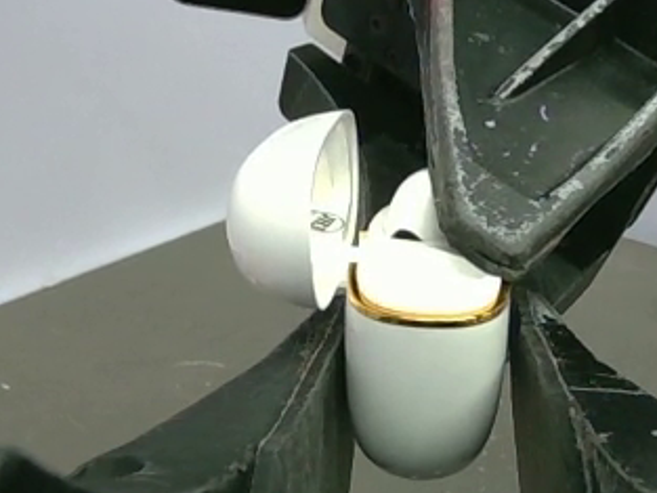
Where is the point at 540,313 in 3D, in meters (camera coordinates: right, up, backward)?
(0.035, -0.011, -0.131)

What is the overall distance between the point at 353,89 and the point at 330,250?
10.1 cm

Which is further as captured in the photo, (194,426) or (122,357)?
(122,357)

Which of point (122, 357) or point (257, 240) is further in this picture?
point (122, 357)

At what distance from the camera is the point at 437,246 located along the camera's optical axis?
12.1 cm

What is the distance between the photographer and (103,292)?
757 mm

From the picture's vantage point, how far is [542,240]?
0.385ft

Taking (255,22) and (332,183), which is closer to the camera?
(332,183)

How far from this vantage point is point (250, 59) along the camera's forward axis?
90.1cm

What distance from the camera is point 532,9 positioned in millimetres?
164

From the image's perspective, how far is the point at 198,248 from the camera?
839mm

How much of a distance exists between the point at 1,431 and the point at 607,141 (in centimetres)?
53.4

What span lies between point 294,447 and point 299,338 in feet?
0.125

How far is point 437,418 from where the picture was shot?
4.63 inches

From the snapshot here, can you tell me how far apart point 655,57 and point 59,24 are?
2.201ft

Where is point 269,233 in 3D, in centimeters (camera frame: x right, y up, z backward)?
(-0.8, 0.2, -12.4)

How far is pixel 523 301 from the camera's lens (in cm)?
13.6

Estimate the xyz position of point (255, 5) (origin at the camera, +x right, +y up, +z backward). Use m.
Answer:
(-0.022, 0.073, -0.250)

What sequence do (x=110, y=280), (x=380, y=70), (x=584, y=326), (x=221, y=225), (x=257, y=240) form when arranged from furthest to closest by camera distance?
(x=221, y=225) > (x=110, y=280) > (x=584, y=326) > (x=380, y=70) > (x=257, y=240)

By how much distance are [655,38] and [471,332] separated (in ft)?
0.265

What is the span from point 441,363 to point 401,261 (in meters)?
0.016

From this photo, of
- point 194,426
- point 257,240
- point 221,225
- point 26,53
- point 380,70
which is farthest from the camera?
point 221,225

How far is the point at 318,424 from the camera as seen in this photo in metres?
0.099
